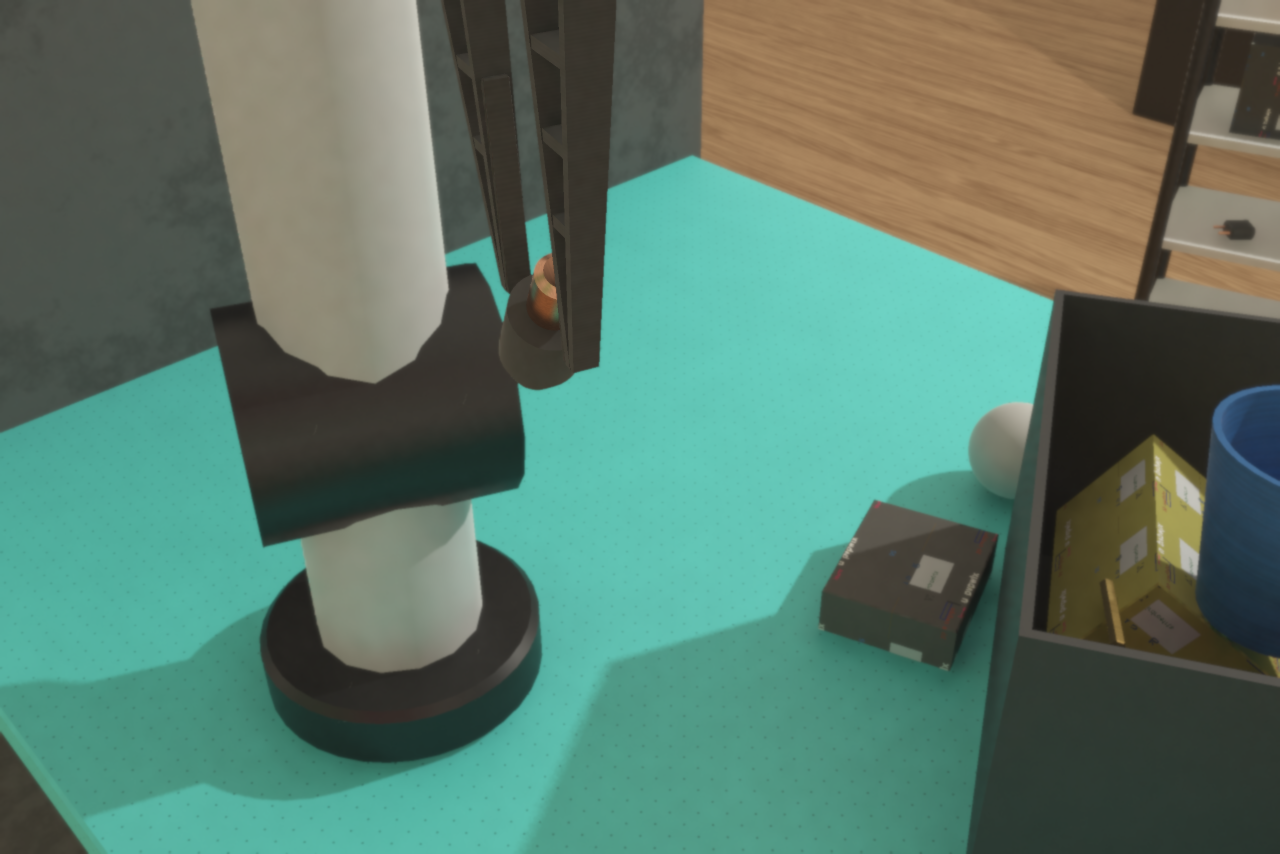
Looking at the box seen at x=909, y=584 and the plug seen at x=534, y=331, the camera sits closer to the plug.
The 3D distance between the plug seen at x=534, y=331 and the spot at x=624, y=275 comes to 31.8 inches.
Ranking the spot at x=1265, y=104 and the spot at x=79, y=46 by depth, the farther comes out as the spot at x=1265, y=104.
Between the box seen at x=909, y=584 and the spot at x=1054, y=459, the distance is 4.2 inches.
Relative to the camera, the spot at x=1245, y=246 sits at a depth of 71.3 inches.
